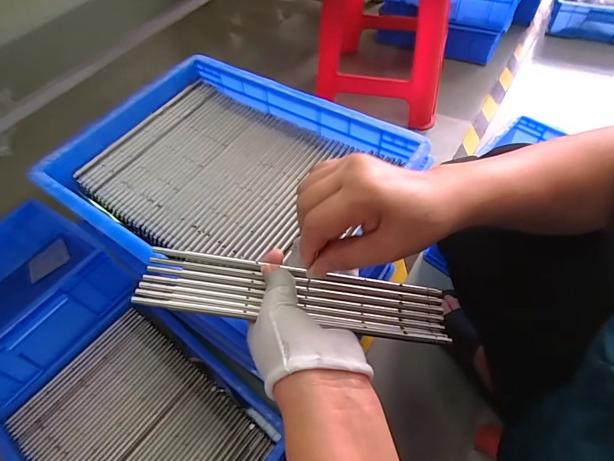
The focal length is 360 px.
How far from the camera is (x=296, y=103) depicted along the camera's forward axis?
50.5 centimetres

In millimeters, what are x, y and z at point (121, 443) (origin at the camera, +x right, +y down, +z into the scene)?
(-294, 338, 576)

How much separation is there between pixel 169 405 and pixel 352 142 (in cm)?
51.4

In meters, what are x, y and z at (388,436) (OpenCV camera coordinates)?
(0.050, 0.127, 0.224)

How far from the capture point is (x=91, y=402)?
0.603 meters

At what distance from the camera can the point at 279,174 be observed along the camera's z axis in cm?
47.9

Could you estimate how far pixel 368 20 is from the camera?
119.5 cm

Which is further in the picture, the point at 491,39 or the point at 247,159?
the point at 491,39

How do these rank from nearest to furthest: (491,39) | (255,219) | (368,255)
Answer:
(368,255)
(255,219)
(491,39)

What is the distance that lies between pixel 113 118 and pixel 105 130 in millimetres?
20

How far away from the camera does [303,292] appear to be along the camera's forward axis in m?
0.307

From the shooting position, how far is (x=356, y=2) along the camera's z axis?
1.111 m

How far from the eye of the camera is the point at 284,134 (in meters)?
0.524

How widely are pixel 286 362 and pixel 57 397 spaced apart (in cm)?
58.6

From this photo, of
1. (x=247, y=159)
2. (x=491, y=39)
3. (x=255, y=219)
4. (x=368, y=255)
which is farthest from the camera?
(x=491, y=39)

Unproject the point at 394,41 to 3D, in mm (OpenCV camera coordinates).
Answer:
(304, -657, 1263)

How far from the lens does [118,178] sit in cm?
49.0

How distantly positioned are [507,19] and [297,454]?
1.288 metres

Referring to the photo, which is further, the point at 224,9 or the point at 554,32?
the point at 224,9

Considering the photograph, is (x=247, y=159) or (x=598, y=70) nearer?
(x=247, y=159)

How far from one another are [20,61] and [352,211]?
1801mm

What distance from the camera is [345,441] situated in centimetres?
20.7

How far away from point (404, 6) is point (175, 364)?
47.76 inches
